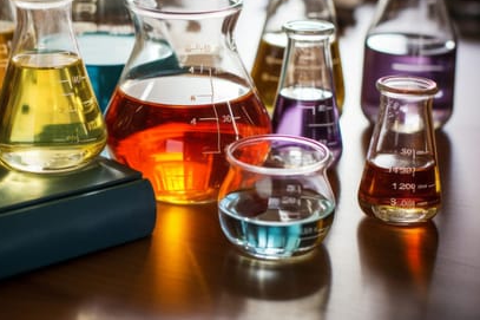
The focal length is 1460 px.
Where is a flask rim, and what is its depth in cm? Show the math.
Location: (183, 13)
Edge pixels: (127, 1), (242, 2)
Span in pixels = sqrt((242 - 127)^2 + (2 - 1)^2) = 115 px
Physical span: about 7.4 cm
Depth = focal length * physical span / span in pixels = 1460 * 7.4 / 115 = 93.9 cm
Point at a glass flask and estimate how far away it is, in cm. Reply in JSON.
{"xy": [182, 93], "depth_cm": 93.1}
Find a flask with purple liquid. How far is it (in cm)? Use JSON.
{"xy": [411, 34], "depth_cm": 111.0}
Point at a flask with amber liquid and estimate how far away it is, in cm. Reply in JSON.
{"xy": [46, 89], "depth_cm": 90.7}
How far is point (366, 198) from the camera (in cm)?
92.1
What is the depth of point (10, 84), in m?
0.92
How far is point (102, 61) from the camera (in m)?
1.02
